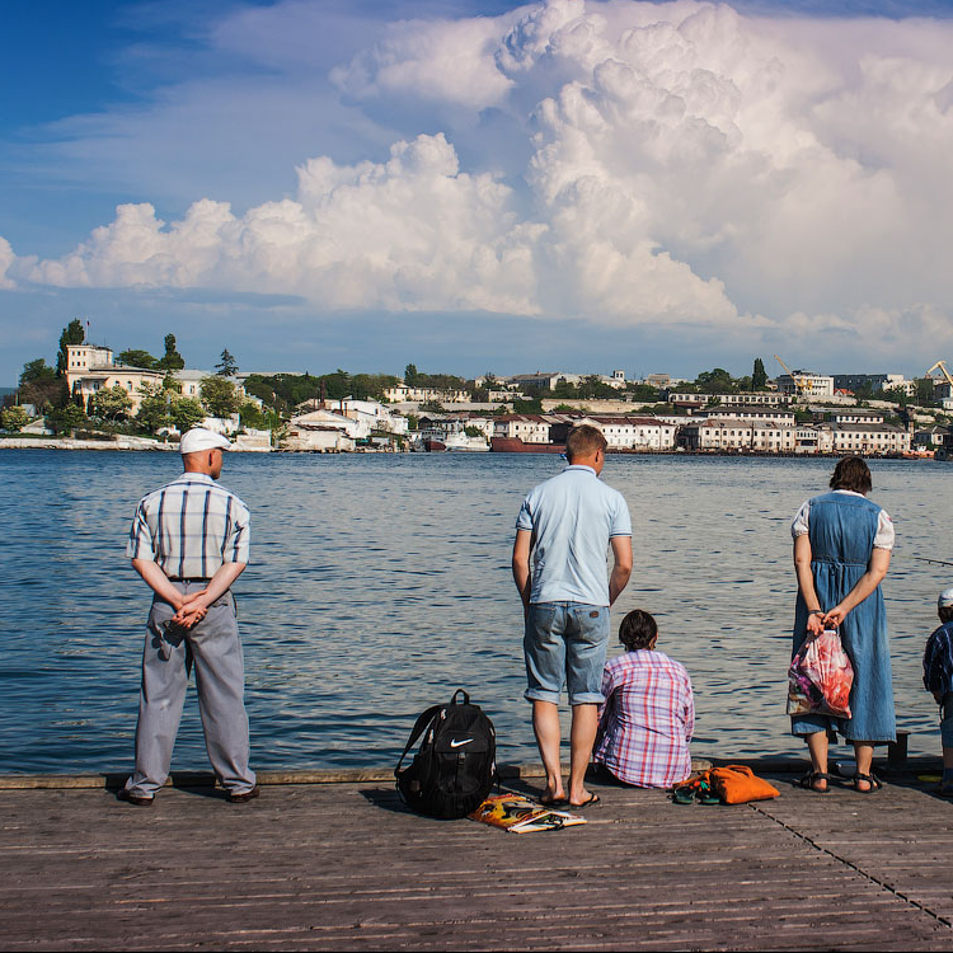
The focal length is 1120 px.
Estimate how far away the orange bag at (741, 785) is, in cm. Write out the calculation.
Edges: (717, 795), (774, 787)
Physical span ≈ 32.2 cm
Span in pixels = √((774 - 717)² + (795 - 787)²) = 58 px
Depth = focal length · physical span / span in pixels = 1120 · 32.2 / 58 = 621.8 cm
